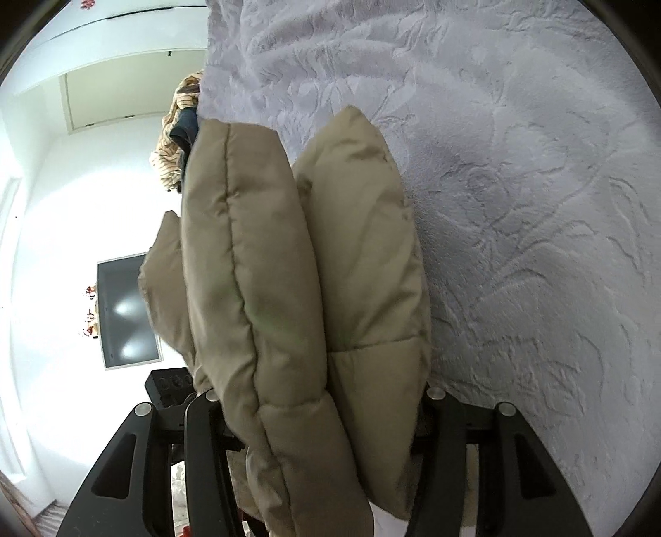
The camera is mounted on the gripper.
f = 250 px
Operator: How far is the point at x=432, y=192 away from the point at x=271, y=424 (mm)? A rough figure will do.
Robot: Approx. 181 mm
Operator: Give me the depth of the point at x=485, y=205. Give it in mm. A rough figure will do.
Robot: Approx. 138 mm
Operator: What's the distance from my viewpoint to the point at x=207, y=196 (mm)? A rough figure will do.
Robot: Approx. 73 mm
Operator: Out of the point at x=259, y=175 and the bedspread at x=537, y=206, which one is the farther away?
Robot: The bedspread at x=537, y=206
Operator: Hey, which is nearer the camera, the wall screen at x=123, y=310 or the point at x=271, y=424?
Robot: The point at x=271, y=424
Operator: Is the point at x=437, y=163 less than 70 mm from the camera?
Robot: No
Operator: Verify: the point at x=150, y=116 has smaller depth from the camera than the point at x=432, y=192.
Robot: No
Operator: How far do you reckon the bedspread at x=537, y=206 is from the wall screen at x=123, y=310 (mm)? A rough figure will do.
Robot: Approx. 1901 mm
